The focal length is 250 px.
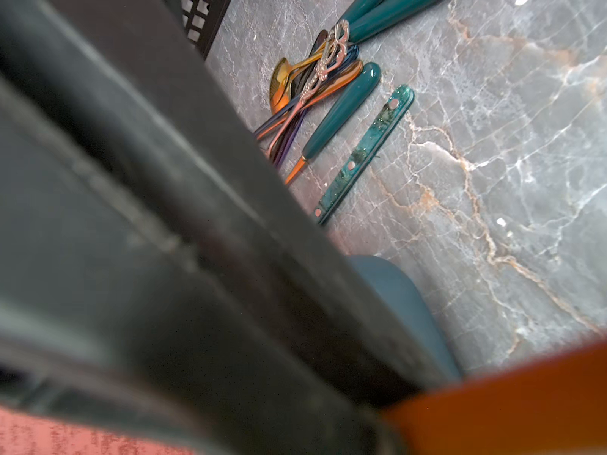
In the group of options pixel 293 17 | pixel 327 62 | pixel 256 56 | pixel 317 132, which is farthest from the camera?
pixel 256 56

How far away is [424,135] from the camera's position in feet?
0.53

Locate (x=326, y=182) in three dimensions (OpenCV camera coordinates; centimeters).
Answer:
(2.0, -3.6, 22.2)

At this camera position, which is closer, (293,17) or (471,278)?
(471,278)

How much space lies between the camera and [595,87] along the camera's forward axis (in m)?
0.11

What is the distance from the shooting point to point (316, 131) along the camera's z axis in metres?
0.21

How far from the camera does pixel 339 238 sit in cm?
21.3

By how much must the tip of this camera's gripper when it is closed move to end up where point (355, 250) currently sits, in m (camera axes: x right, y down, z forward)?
(0.042, -0.033, 0.106)

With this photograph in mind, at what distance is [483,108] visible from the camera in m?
0.14

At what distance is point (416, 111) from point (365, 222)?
76 mm

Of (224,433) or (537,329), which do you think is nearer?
(224,433)

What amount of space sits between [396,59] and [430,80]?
0.03 metres

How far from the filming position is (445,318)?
15.5 centimetres

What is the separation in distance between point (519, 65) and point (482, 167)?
0.05 m

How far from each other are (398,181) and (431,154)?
25 mm

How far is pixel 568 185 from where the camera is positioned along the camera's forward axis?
0.378ft

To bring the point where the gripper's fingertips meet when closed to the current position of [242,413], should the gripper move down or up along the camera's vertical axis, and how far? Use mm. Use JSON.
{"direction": "up", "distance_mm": 33}

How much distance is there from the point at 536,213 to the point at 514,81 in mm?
62

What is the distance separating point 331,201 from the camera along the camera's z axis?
206 mm

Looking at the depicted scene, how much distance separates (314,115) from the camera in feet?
0.76

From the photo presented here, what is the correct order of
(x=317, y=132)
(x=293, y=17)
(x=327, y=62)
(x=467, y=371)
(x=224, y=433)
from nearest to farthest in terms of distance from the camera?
(x=224, y=433) < (x=467, y=371) < (x=327, y=62) < (x=317, y=132) < (x=293, y=17)

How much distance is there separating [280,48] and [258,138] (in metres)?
0.09

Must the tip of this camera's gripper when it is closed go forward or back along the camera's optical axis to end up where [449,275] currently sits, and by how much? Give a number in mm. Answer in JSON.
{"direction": "forward", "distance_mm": 57}

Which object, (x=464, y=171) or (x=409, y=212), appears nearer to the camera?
(x=464, y=171)

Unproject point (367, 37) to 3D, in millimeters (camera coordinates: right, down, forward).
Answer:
(45, -126, 181)

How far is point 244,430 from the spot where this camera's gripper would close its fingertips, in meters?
0.08

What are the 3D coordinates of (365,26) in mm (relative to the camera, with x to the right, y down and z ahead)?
(42, -128, 173)
